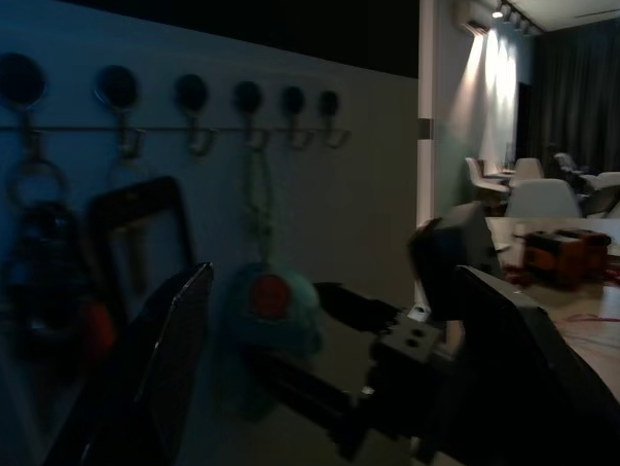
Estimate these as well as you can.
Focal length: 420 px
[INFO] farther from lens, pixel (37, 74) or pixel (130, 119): Pixel (130, 119)
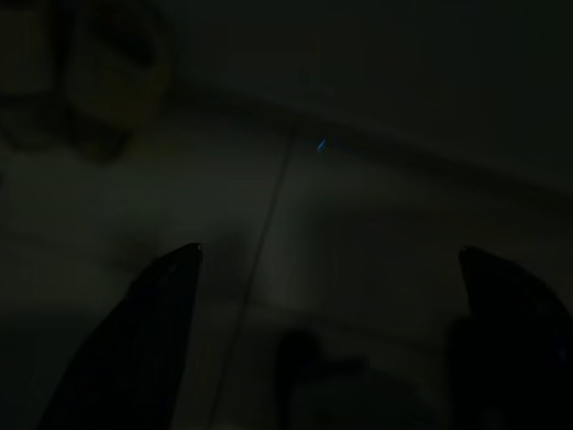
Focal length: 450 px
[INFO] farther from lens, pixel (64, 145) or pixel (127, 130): Pixel (64, 145)
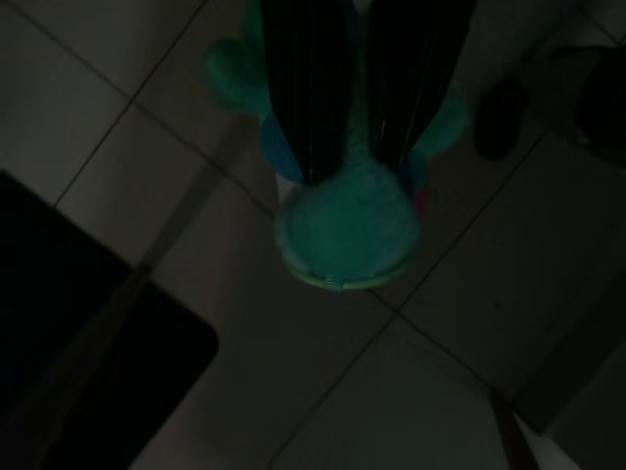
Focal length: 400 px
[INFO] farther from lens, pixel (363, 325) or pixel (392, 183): Pixel (363, 325)
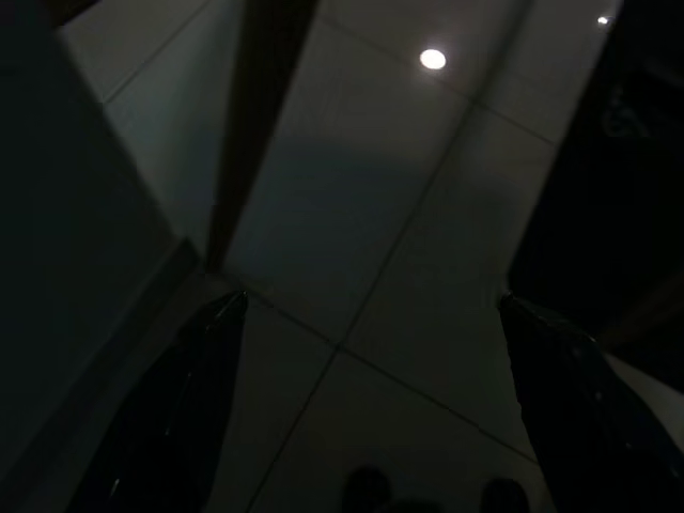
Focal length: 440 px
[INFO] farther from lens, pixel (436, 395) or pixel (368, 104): Pixel (368, 104)
